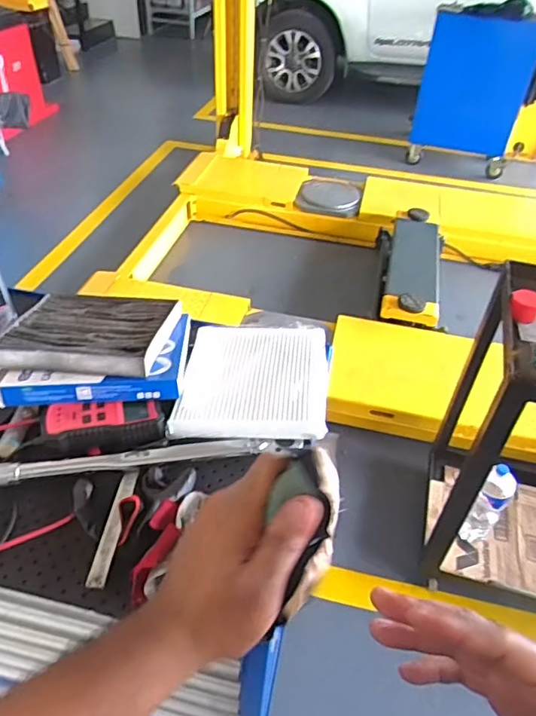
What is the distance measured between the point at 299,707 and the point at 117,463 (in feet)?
3.408

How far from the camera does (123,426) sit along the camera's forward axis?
660mm

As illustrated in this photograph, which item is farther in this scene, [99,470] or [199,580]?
[99,470]

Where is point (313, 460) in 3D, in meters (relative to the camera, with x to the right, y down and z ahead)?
(0.027, 0.059, 0.305)

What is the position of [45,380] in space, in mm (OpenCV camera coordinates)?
(-290, 29, 682)

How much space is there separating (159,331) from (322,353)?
0.798 feet

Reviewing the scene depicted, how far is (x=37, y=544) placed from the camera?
23.01 inches

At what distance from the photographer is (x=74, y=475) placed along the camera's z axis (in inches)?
24.86

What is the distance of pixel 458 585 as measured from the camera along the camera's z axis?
1508 millimetres

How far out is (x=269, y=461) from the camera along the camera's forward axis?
328 millimetres

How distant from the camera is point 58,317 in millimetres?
779

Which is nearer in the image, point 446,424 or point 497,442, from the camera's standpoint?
point 497,442

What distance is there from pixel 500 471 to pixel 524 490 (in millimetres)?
393

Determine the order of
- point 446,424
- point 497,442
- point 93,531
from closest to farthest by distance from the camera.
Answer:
point 93,531
point 497,442
point 446,424

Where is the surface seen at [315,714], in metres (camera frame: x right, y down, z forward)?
(0.119, 0.889, 1.306)

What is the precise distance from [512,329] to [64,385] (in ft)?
3.039

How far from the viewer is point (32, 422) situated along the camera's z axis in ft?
2.267

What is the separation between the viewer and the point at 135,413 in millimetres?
703

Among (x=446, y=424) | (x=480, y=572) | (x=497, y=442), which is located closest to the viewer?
(x=497, y=442)

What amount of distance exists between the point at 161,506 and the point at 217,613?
11.59 inches

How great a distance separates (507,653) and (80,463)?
50.2 centimetres

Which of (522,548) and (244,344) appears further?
(522,548)

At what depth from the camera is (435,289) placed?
2.363 metres
